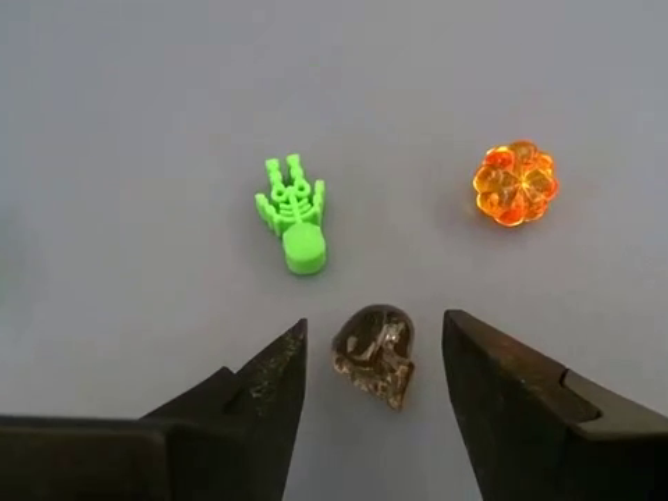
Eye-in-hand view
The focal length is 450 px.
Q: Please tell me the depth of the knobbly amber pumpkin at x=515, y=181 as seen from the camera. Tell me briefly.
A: Estimated at 12.6 cm.
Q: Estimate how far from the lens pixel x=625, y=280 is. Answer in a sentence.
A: That's 13.0 cm.
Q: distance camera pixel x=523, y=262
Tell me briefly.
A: Roughly 13.1 cm from the viewpoint.
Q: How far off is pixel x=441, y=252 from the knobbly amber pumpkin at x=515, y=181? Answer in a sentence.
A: I'd say 2.8 cm.
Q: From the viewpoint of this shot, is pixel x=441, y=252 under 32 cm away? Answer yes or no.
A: Yes.
